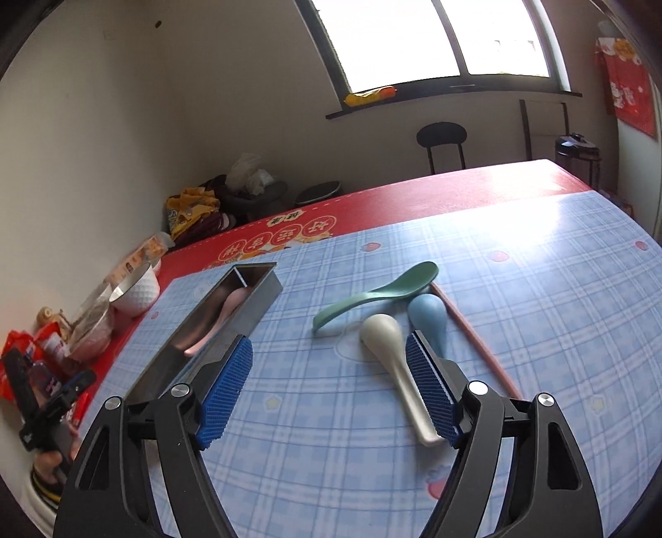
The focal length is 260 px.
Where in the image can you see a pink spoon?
(235,299)

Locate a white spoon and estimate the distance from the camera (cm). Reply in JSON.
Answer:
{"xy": [393, 352], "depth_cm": 20.0}

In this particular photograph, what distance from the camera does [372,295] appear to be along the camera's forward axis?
0.260m

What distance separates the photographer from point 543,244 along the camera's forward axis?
0.235 meters

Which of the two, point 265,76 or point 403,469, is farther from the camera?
point 265,76

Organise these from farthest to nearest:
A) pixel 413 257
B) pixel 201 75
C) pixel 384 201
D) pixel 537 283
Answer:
pixel 201 75 > pixel 384 201 > pixel 413 257 > pixel 537 283

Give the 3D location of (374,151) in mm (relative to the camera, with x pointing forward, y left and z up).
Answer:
(1133, -232, 604)

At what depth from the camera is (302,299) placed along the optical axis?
0.325 meters

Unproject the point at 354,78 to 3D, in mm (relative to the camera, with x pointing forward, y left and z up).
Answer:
(1037, -146, 1017)

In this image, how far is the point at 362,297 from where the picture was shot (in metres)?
0.260

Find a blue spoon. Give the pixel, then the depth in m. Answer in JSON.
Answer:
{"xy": [428, 317], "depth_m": 0.210}

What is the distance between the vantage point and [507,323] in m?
0.187

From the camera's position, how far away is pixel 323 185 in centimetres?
123.1

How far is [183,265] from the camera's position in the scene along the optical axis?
2.031 ft

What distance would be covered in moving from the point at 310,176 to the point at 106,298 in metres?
1.077

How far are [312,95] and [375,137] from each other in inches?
14.65

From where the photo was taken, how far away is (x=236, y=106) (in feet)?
3.494

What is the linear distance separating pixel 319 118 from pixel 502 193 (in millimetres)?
1001

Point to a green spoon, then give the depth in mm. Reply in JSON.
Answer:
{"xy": [381, 292], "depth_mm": 264}

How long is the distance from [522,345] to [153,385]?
40.4 centimetres

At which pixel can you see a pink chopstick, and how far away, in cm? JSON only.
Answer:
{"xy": [476, 335], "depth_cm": 18.8}
